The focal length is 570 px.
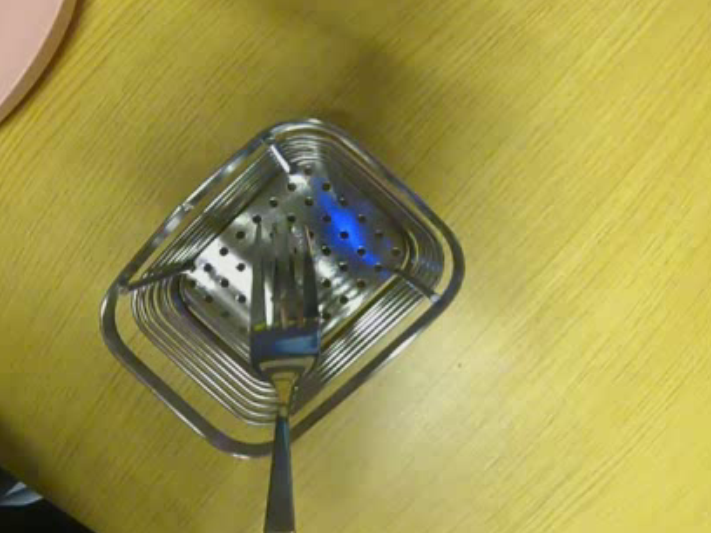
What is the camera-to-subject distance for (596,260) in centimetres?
25.6

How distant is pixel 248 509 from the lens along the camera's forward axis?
10.16 inches

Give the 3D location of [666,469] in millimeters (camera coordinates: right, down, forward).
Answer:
(175, 113, 262)

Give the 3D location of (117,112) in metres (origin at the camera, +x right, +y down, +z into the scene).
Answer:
(-0.108, -0.091, 0.251)

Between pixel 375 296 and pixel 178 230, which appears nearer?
pixel 178 230

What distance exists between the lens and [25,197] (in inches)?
9.84

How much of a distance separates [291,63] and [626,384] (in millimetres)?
236

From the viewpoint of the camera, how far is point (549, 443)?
25.9 centimetres

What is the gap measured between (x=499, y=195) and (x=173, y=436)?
203 millimetres

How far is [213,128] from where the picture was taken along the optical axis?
0.253 metres

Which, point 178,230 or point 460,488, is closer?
point 178,230

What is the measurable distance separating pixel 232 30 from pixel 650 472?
0.331 meters

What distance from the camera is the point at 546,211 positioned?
25.5 cm

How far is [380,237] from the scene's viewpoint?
0.749ft

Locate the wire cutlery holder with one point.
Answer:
[284, 283]

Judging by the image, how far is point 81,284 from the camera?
25.3cm

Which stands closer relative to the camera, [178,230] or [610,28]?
[178,230]

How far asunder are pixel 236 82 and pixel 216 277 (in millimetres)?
108
